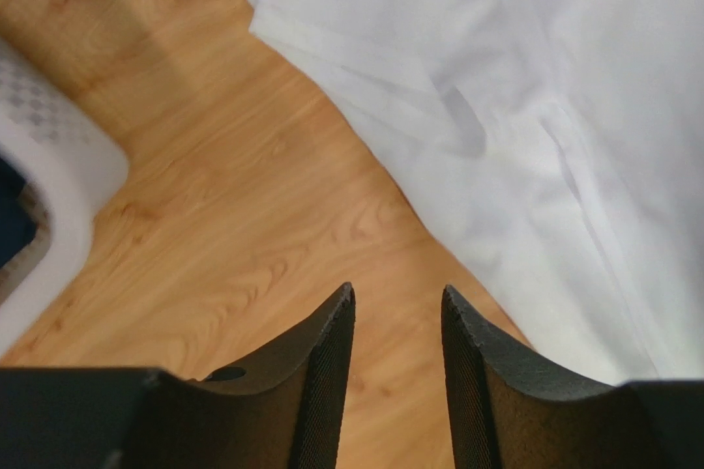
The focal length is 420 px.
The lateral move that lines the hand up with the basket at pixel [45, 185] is 13.3 centimetres left.
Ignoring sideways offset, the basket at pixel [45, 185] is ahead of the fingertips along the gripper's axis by 3.4 centimetres.
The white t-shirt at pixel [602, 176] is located 17.8 centimetres from the end effector's fingertips.
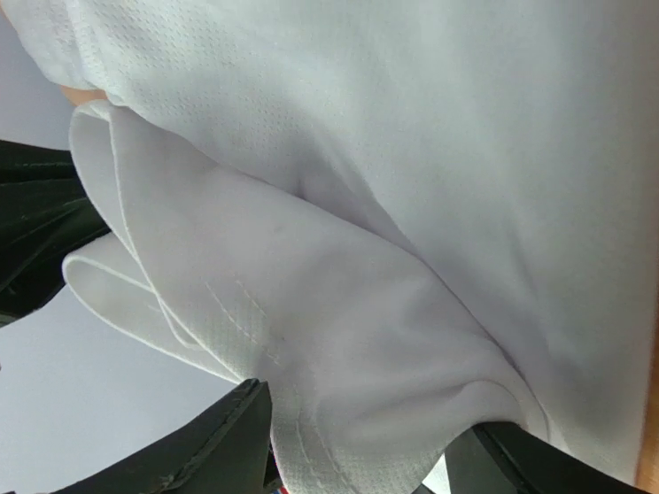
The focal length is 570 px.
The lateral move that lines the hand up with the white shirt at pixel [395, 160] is 0.8 centimetres right.
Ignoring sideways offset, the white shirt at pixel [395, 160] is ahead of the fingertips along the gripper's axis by 1.0 centimetres.
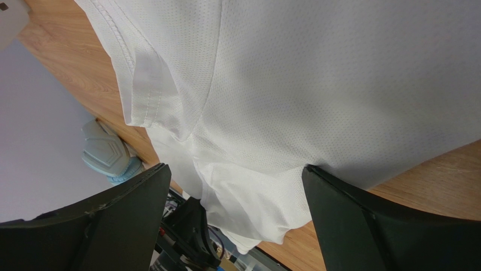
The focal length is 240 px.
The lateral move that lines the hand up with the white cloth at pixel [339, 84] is 3.9 centimetres right.
